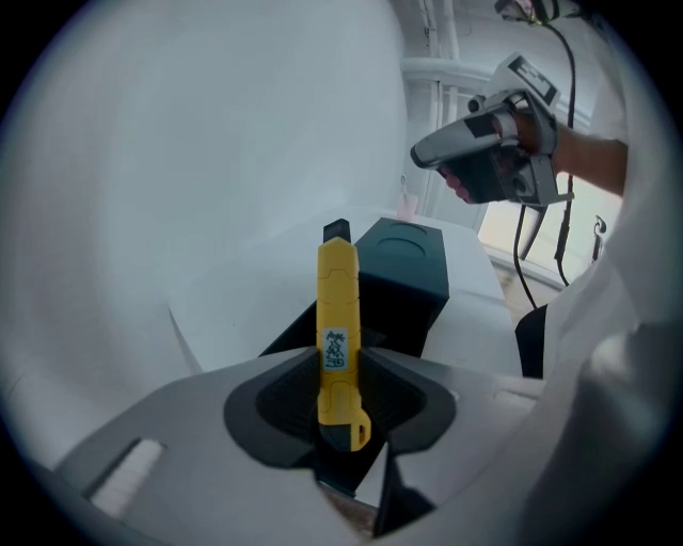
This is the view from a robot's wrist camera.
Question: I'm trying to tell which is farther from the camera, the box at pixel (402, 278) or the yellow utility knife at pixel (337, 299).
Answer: The box

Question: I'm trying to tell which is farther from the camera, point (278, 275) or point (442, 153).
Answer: Point (278, 275)

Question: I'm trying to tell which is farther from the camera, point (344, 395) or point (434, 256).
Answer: Point (434, 256)

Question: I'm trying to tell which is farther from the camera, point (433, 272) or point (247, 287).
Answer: Point (247, 287)

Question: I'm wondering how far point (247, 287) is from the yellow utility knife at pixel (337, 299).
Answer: 0.252 m

